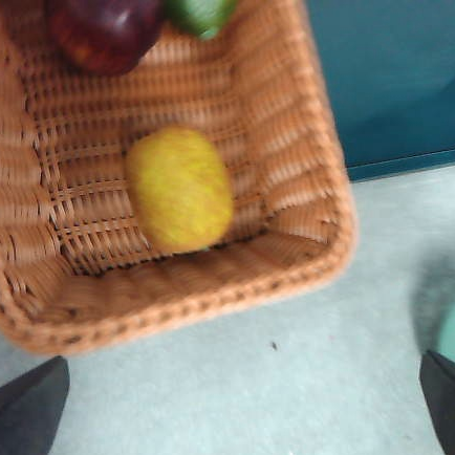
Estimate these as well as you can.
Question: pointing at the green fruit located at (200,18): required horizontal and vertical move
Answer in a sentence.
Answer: You'd go 0.028 meters left and 0.101 meters up.

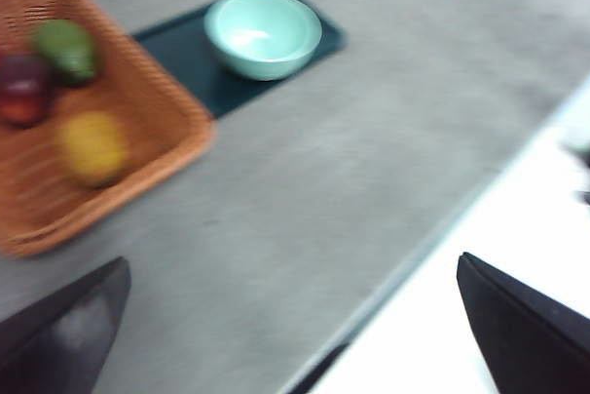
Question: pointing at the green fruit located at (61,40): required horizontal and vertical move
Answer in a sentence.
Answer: You'd go 0.232 meters left and 0.028 meters up.

